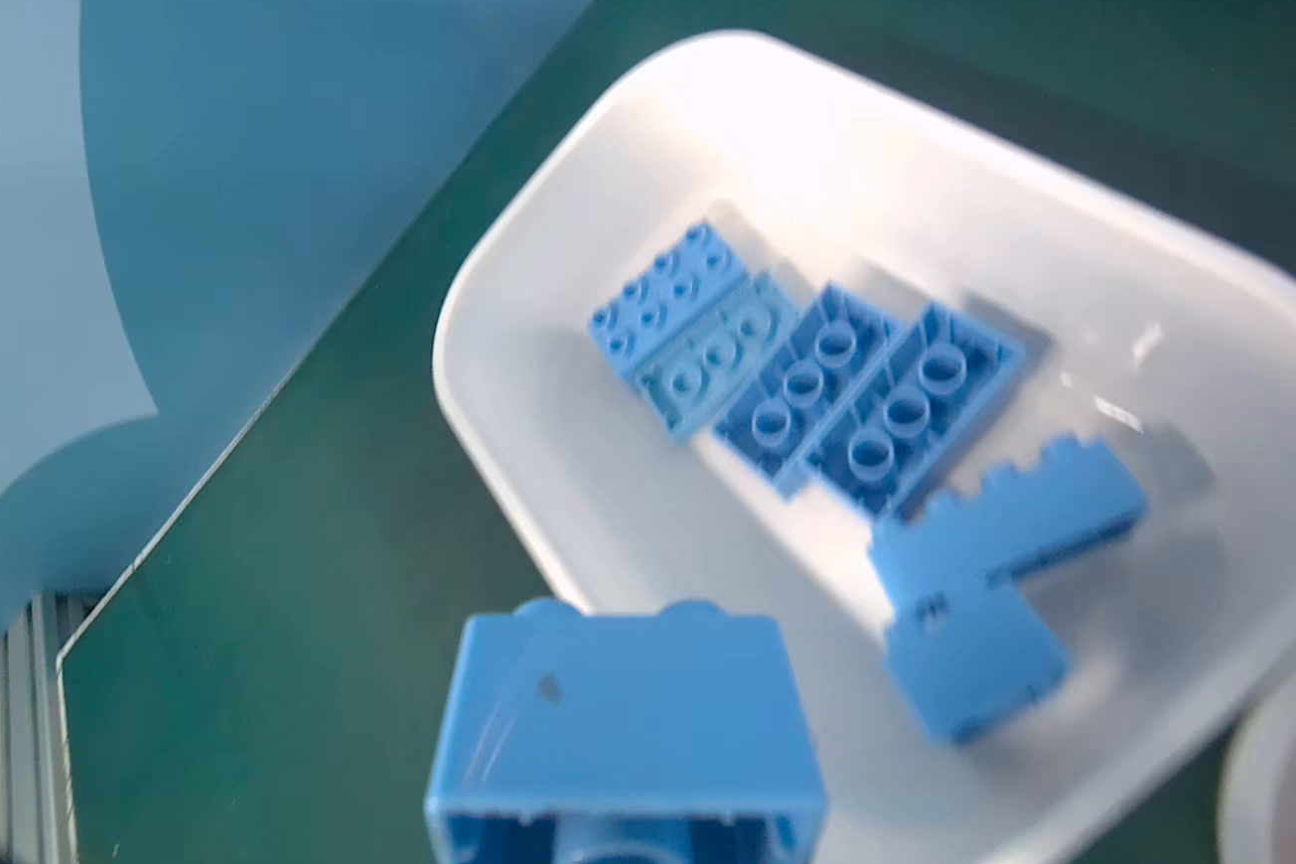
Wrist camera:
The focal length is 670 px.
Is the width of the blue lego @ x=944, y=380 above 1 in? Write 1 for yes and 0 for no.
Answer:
1
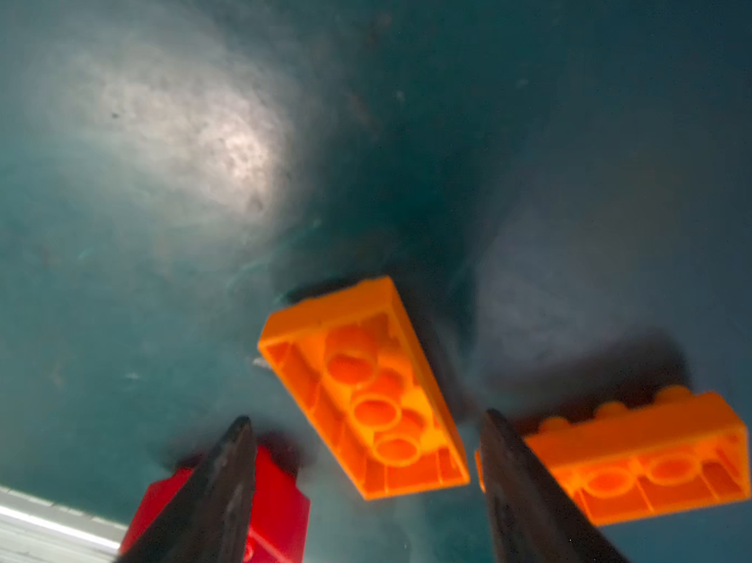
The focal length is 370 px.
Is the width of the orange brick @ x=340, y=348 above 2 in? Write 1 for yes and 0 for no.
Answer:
0
